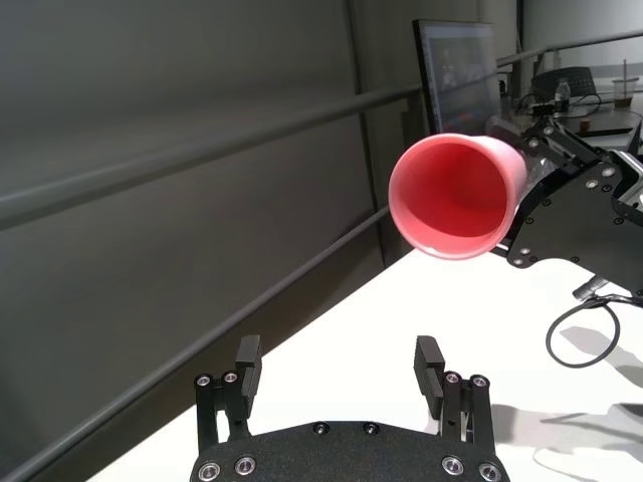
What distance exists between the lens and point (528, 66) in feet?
8.842

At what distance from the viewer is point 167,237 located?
85.5 centimetres

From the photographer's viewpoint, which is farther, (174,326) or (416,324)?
(174,326)

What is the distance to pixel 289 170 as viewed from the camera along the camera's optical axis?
3.750ft

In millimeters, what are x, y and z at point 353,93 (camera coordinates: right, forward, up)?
(122, 1364, 509)

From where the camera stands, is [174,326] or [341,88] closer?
[174,326]

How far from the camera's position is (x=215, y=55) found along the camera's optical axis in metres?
0.914

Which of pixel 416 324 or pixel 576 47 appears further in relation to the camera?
pixel 576 47

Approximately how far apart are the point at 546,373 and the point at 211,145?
0.581m

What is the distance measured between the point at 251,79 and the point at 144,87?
30.2 centimetres

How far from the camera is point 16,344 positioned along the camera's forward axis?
2.171 feet

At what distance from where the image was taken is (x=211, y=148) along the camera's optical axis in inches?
26.63

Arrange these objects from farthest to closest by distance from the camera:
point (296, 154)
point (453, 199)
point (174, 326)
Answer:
point (296, 154) → point (174, 326) → point (453, 199)

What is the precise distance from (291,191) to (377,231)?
21.26 inches

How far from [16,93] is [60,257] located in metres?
0.278

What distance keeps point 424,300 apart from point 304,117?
524 millimetres

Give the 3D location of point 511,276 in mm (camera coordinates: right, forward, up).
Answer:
(273, 552, -51)

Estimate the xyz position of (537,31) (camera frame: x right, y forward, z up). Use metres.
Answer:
(1.505, 2.679, 1.436)

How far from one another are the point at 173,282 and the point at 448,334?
635 mm

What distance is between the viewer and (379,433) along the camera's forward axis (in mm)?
112

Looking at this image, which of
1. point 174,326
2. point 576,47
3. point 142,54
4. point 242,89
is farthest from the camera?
point 576,47

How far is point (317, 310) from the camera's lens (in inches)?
54.48

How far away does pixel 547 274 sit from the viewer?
0.542m
